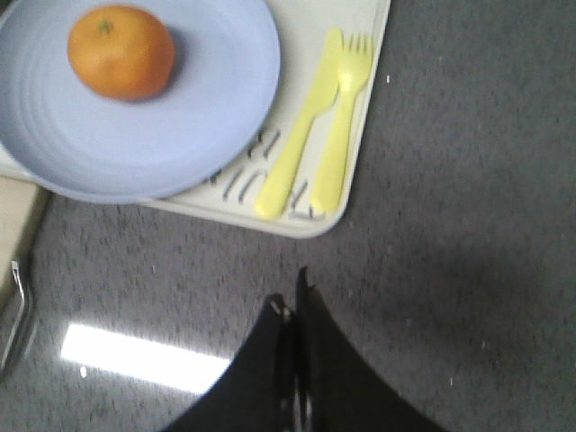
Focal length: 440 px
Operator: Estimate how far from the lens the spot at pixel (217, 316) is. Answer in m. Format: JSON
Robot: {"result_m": 0.316}
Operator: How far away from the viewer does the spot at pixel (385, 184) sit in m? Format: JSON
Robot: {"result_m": 0.334}
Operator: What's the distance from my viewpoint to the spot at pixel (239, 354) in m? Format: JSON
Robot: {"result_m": 0.084}
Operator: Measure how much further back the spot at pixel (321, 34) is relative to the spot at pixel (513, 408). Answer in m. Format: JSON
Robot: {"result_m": 0.059}
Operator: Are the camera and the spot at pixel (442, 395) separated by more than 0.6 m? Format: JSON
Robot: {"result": false}
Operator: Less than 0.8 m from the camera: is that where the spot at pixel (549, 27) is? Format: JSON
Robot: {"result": true}
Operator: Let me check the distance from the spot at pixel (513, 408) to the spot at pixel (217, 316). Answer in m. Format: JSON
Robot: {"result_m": 0.210}
